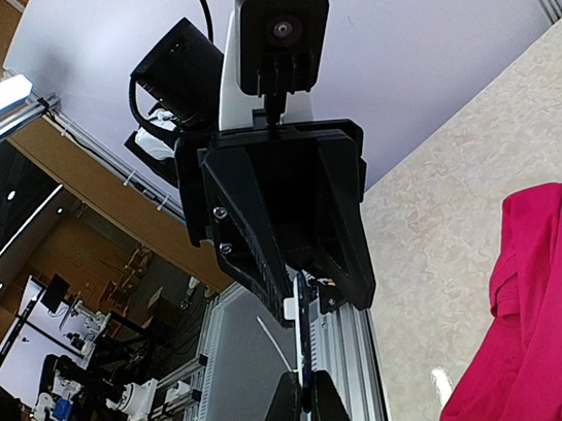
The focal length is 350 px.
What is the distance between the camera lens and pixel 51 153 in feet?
4.915

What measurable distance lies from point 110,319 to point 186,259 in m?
1.692

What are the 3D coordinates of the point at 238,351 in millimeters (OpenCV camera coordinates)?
(-102, 334, 788)

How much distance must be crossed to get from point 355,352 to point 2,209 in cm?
515.6

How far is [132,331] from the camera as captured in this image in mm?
3510

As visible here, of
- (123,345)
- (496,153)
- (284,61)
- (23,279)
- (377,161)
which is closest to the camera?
(284,61)

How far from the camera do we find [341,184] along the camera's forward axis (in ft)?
0.507

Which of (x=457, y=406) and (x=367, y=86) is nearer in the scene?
(x=457, y=406)

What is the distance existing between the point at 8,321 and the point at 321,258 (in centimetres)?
537.8

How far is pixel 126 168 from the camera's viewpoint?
81.1cm

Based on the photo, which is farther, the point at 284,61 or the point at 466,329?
the point at 466,329

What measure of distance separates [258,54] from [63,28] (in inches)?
30.42

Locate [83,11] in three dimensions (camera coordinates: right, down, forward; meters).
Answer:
(-0.439, -0.428, 0.600)

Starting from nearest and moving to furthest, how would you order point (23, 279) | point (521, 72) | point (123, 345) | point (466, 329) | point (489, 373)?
point (489, 373) < point (466, 329) < point (521, 72) < point (123, 345) < point (23, 279)

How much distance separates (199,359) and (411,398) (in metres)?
0.636

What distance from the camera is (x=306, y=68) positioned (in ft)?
0.449

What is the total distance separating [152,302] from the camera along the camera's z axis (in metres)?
3.647

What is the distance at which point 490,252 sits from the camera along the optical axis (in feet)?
1.398

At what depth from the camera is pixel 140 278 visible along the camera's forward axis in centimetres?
470.4

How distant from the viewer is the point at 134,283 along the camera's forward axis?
4.626 m

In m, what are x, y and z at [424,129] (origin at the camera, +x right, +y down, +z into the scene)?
(0.329, -0.186, 0.748)

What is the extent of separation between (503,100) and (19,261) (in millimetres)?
5222

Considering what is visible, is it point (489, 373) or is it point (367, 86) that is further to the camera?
point (367, 86)
